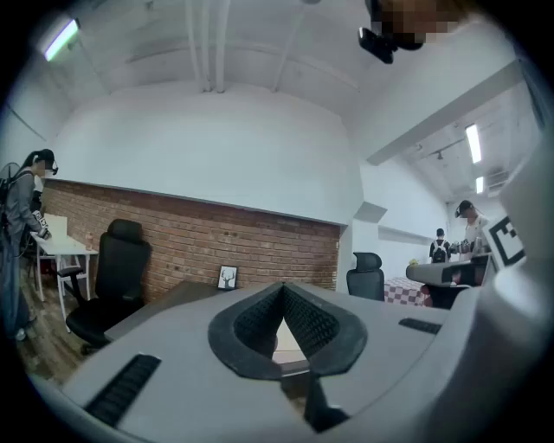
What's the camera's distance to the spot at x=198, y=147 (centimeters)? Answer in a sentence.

The spot at x=198, y=147 has a depth from the camera of 93 centimeters.

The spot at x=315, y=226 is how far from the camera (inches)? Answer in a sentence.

In camera coordinates, the spot at x=315, y=226 has a depth of 49 inches.

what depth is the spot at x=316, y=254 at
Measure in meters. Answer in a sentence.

The camera is separated from the spot at x=316, y=254 by 1.21 meters.

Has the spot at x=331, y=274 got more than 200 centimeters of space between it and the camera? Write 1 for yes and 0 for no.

0

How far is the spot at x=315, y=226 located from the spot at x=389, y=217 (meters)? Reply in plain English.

Straight-line distance, the spot at x=315, y=226 to the spot at x=389, y=217: 1.02 meters.

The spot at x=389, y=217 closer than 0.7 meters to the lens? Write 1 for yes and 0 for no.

0

